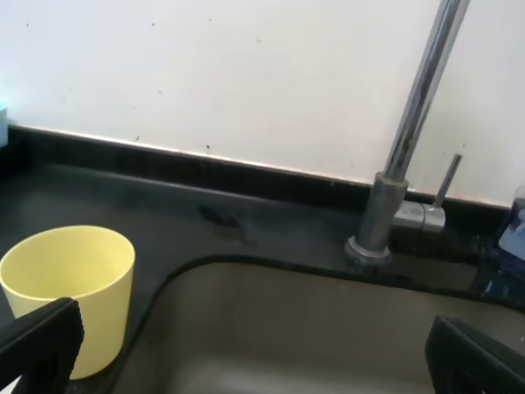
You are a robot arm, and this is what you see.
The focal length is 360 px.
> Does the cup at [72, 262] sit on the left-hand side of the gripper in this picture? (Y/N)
Y
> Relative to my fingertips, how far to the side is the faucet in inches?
Right by 5.7 in
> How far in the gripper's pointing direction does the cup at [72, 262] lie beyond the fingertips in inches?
5.4 in
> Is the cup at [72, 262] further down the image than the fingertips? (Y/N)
N
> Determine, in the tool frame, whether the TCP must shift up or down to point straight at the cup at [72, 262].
Down
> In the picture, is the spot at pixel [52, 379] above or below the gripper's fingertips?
Below
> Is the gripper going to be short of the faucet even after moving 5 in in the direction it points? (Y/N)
Y
